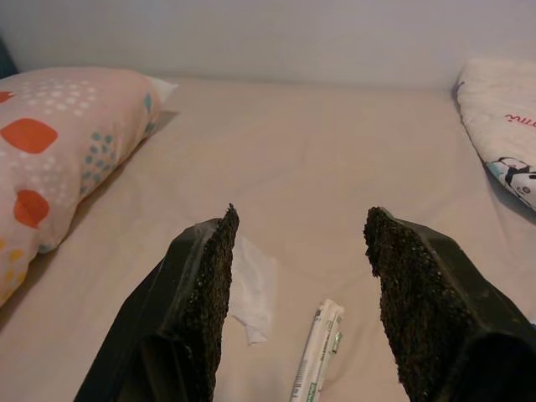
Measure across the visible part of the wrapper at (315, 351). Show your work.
Real span ≈ 3.0 cm
Edges: (304, 348), (330, 356)
Span in pixels = √((330 - 304)² + (356 - 348)²) = 27 px
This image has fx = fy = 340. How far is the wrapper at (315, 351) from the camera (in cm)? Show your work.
Depth = focal length × real span / span in pixels = 340 × 3.0 / 27 = 37.8 cm
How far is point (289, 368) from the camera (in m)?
0.383
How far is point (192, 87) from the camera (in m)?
0.914
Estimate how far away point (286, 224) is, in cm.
54.3
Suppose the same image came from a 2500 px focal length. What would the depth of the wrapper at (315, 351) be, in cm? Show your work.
Depth = focal length × real span / span in pixels = 2500 × 3.0 / 27 = 277.8 cm
